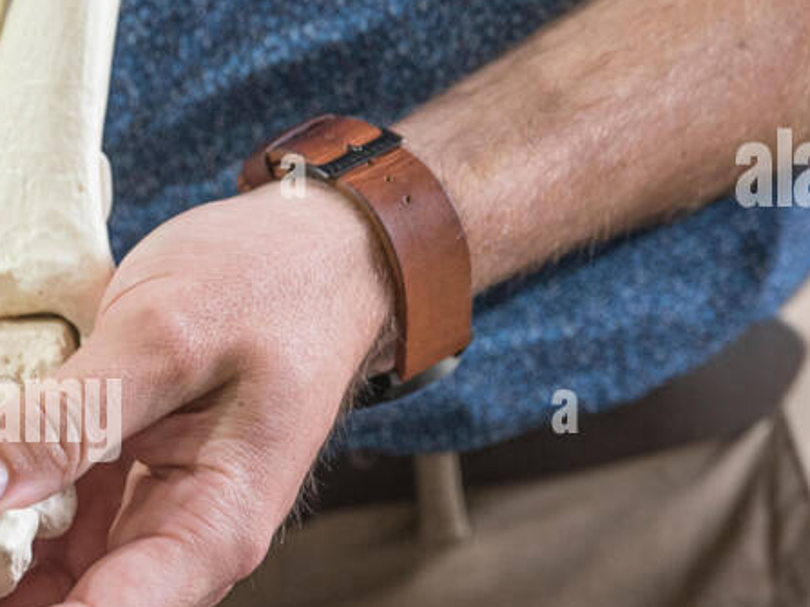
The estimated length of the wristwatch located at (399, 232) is 7.0 cm.
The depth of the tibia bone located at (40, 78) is 68.3 cm.
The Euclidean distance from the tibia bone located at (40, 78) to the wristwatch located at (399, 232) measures 10.0 cm.
